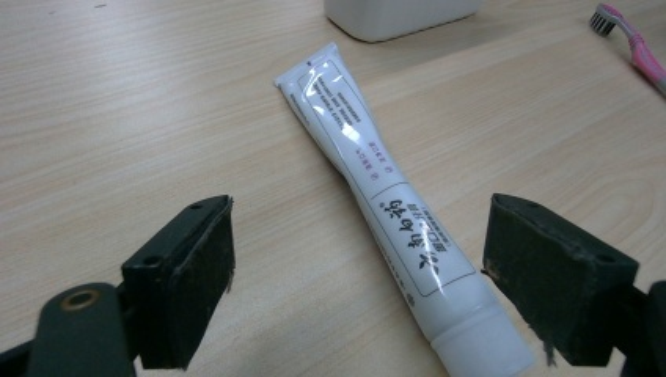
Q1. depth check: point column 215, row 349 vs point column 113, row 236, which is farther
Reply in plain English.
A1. Point column 113, row 236 sits farther back.

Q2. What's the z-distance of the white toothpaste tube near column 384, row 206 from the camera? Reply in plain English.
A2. Around 13.7 cm.

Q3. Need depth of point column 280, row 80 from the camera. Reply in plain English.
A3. Roughly 21.8 cm.

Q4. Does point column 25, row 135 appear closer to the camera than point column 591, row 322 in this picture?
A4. No.

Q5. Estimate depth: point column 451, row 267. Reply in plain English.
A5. It's roughly 11.8 cm from the lens.

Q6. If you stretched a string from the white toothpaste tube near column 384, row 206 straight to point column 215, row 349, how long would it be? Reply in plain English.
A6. Around 8.3 cm, point to point.

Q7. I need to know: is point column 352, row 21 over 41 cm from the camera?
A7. No.

